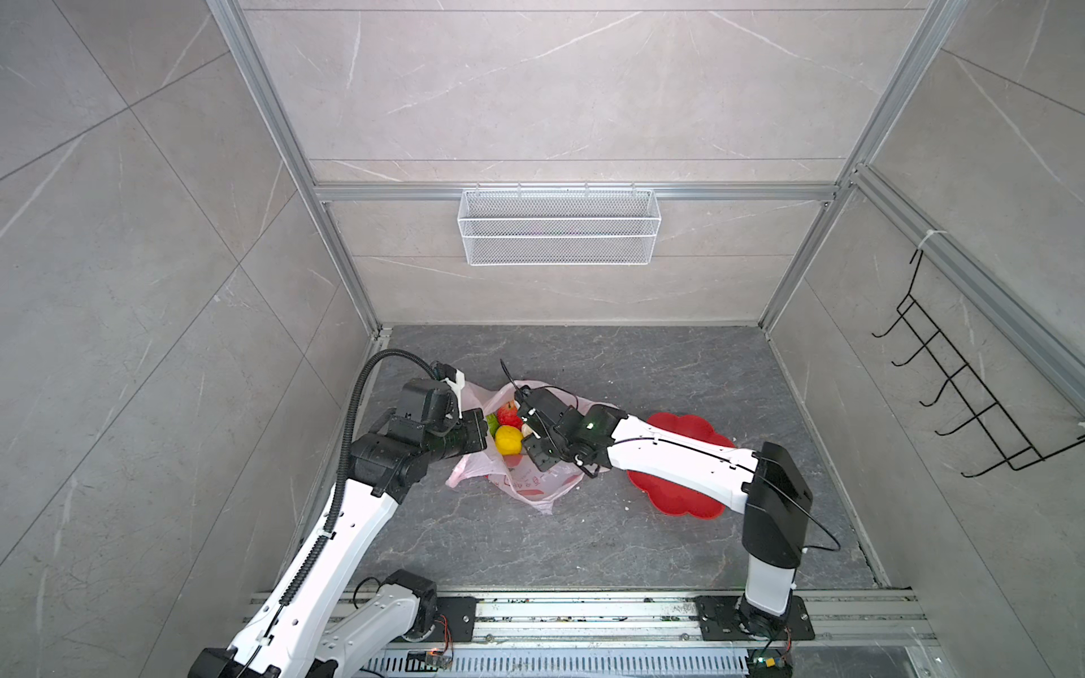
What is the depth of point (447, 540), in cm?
84.3
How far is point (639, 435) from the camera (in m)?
0.550
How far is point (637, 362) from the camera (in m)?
1.146
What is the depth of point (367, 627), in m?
0.535
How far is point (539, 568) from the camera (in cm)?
81.1
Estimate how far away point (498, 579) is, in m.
0.799
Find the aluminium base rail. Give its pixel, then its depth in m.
(449, 625), 0.743 m
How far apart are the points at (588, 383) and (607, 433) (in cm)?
53.6
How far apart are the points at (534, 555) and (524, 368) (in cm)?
48.5
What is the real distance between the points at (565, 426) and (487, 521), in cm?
37.9
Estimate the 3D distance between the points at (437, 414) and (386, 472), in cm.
10.6
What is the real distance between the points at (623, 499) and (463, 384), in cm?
45.2
